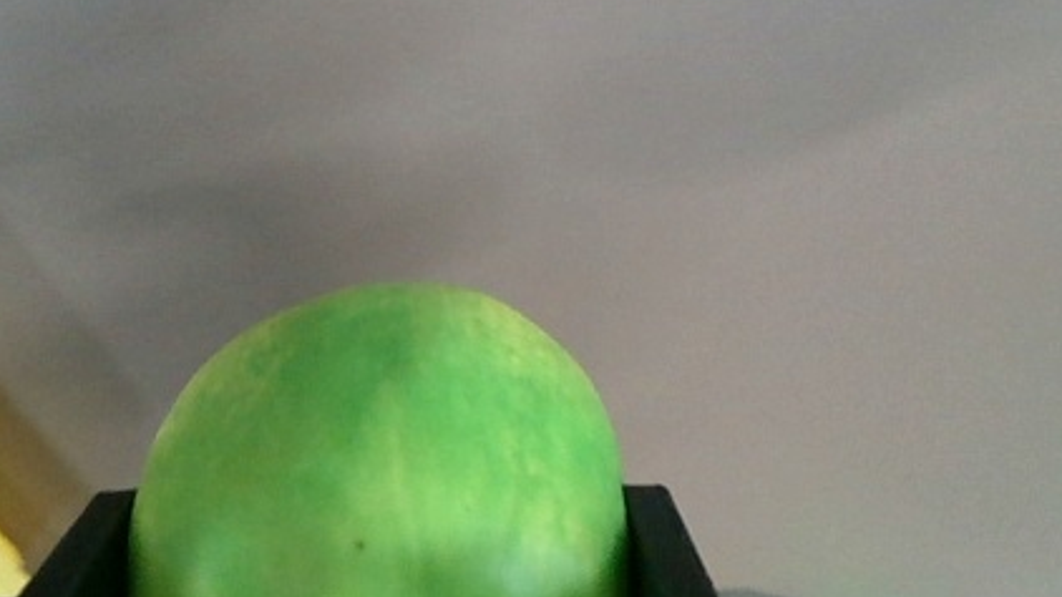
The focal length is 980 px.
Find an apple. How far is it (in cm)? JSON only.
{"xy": [376, 557], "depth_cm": 11.9}
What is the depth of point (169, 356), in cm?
32.6
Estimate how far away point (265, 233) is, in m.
0.306
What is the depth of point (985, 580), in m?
0.414
